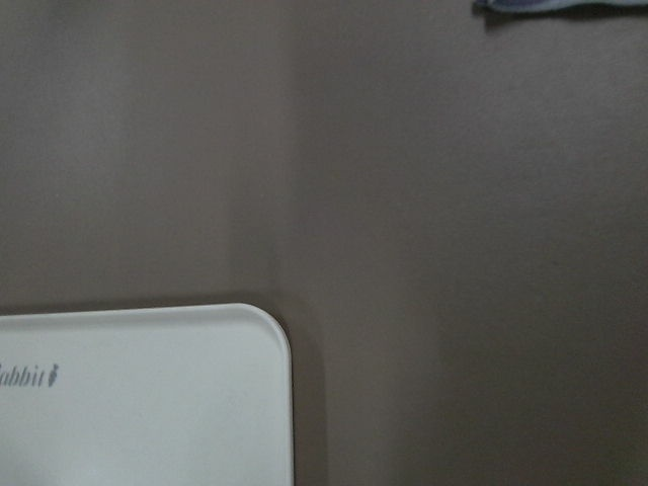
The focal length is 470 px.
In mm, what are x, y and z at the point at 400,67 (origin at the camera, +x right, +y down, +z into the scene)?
(45, -104, 281)

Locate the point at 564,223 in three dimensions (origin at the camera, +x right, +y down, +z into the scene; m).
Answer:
(0.121, -0.009, 0.237)

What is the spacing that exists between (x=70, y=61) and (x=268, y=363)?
11.86 inches

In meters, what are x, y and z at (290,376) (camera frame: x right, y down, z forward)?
(-0.020, 0.078, 0.271)

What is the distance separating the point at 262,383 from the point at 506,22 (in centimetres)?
25.0

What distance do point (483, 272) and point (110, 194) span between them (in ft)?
0.88

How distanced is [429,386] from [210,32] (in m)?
0.28

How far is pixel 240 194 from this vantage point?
12.11 inches

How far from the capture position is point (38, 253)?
365 millimetres

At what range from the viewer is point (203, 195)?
1.044ft

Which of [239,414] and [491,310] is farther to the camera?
[239,414]

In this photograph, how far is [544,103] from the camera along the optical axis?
0.25m

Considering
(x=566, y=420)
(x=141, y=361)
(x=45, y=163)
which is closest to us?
(x=566, y=420)

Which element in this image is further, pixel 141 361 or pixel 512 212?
pixel 141 361

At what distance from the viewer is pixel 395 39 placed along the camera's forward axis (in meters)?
0.28

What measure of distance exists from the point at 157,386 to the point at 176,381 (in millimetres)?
16

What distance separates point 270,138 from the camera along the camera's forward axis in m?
0.31

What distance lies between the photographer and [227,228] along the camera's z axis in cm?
30.7

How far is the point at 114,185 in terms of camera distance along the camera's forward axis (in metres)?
0.35

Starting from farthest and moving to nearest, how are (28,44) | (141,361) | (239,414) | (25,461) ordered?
1. (28,44)
2. (25,461)
3. (141,361)
4. (239,414)

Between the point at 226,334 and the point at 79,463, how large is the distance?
14.5 cm

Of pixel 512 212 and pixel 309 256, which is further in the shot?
pixel 309 256

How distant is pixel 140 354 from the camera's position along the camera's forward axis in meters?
0.31
